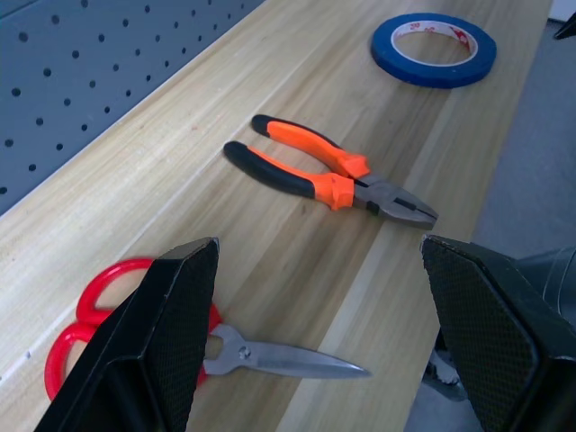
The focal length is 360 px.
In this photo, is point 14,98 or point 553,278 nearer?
point 14,98

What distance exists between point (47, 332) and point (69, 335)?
0.024m

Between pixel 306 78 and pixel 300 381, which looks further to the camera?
pixel 306 78

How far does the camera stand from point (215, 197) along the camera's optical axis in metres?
0.260

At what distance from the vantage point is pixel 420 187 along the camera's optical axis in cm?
25.5

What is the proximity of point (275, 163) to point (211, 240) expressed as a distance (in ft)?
0.521

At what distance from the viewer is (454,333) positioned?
0.085 metres

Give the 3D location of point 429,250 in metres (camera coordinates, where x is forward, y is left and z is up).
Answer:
(0.104, -0.042, -0.010)

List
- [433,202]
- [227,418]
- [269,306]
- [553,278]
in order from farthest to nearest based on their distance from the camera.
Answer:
[553,278] → [433,202] → [269,306] → [227,418]

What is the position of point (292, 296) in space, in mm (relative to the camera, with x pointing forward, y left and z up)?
(216, -3, -48)

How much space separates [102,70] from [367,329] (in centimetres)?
28.7

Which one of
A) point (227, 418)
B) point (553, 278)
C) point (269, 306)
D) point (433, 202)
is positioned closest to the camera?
point (227, 418)

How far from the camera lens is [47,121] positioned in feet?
0.890

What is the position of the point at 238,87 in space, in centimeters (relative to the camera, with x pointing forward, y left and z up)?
(32.9, 4.6, 12.1)

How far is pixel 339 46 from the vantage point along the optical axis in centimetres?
35.7

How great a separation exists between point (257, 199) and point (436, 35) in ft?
0.881

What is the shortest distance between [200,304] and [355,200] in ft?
0.558

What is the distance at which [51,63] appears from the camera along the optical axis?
0.834ft

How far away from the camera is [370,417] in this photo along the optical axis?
7.04 inches

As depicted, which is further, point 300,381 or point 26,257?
point 26,257

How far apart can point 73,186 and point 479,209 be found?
0.301 meters

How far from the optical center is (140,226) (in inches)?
9.76

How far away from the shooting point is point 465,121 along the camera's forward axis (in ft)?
0.955
